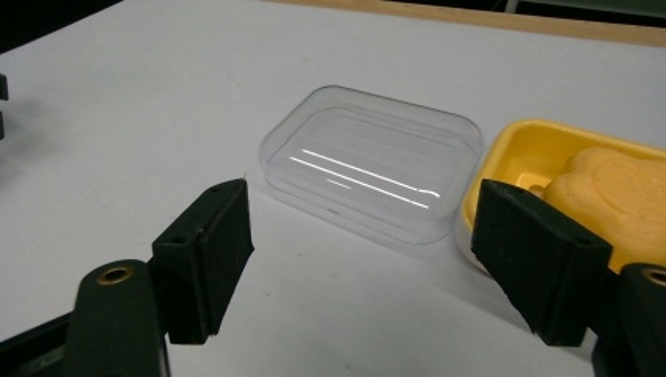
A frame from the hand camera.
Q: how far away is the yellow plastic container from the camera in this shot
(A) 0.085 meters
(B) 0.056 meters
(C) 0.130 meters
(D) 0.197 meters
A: (D)
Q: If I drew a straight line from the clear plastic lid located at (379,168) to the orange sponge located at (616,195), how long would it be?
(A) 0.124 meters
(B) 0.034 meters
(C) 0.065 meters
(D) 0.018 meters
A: (A)
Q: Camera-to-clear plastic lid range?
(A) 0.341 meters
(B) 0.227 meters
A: (B)
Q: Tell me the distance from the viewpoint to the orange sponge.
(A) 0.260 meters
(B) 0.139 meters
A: (B)
